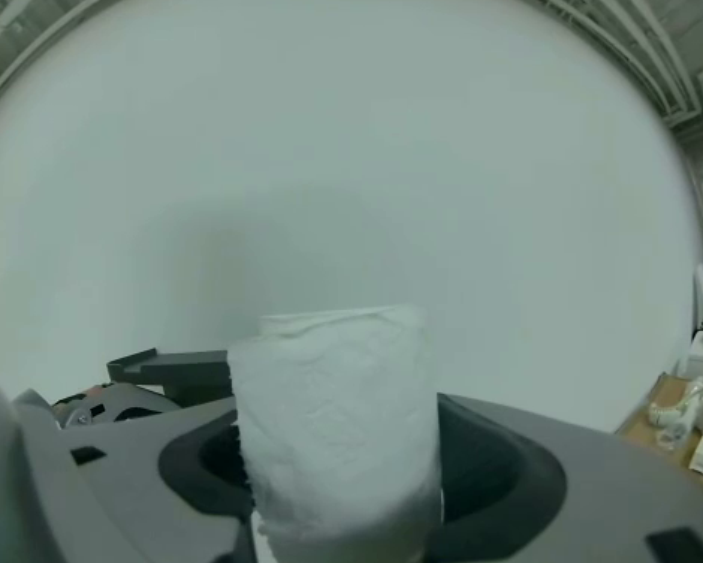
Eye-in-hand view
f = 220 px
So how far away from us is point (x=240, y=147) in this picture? 27.7 centimetres
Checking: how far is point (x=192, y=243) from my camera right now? 26.2 centimetres
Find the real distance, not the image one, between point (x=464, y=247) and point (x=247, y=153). 33.4 centimetres
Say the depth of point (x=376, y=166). 29.4 centimetres
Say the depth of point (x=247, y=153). 27.7 centimetres
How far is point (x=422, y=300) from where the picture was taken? 28.7 centimetres
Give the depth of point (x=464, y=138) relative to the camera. 31.5 centimetres
